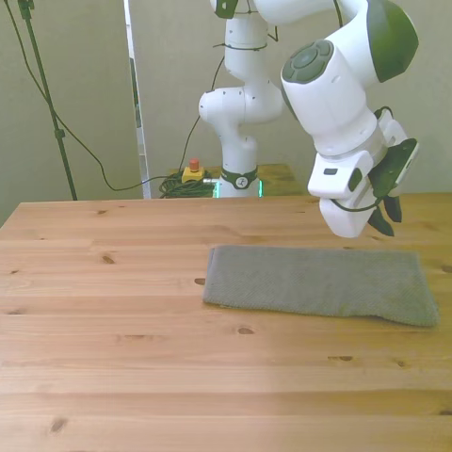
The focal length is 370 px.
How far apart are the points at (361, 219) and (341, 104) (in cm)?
18.4
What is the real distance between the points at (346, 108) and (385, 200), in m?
0.222
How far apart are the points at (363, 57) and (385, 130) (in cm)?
11.9
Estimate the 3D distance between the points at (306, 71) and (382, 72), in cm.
13.4
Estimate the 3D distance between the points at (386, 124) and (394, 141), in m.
0.034
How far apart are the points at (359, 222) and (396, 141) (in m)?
0.146
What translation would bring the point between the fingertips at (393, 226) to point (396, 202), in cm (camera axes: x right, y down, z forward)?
-0.8, -3.9, -2.6
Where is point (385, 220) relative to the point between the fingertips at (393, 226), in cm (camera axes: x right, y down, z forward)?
-3.3, -0.9, -3.7
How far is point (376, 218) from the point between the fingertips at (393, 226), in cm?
6.0
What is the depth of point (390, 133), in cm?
56.5
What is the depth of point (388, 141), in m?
0.570
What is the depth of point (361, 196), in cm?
55.0
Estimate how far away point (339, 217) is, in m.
0.536
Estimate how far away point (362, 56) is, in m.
0.498
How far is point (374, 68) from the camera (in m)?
0.502
